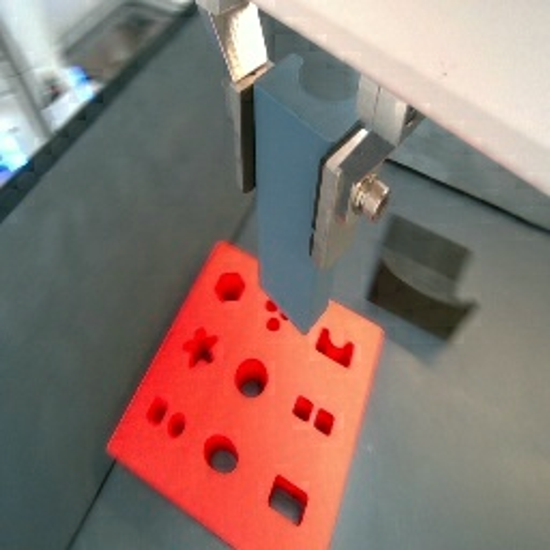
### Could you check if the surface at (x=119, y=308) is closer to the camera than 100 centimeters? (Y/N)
Y

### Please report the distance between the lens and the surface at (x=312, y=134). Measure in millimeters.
I'd say 115 millimeters.

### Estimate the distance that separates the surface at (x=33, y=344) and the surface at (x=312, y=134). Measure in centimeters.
~34.3 centimeters

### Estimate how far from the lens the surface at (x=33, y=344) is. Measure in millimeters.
That's 332 millimeters.

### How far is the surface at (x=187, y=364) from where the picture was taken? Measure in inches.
Depth: 15.1 inches.

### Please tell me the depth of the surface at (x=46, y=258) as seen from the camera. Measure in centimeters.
The camera is 34.5 centimeters from the surface at (x=46, y=258).

